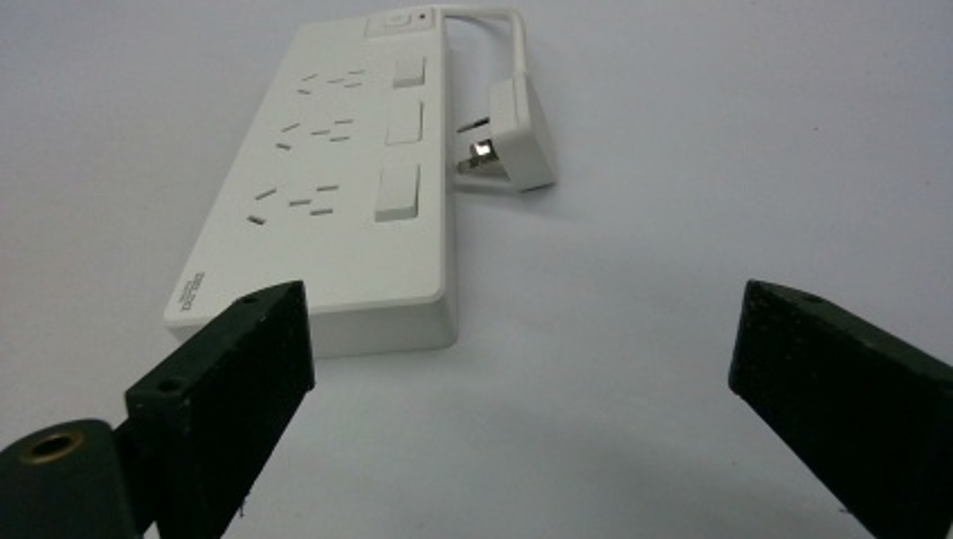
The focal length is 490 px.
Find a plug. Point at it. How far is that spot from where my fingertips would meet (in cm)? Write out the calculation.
Where the fingertips would meet: at (514, 297), depth ~ 11.2 cm
Plug: at (511, 156), depth ~ 18.3 cm
Ahead = object depth - fingertip depth = 18.3 - 11.2 = 7.1 cm
Right of the fingertips ~ 0.5 cm
Down from the fingertips ~ -4.9 cm
Distance = sqrt(ahead**2 + right**2 + down**2) = sqrt(7.1**2 + 0.5**2 + (-4.9)**2) = 8.6 cm
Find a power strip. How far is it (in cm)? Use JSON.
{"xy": [331, 214], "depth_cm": 16.7}
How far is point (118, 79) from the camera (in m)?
0.316
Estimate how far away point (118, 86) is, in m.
0.309
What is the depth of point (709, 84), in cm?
24.0
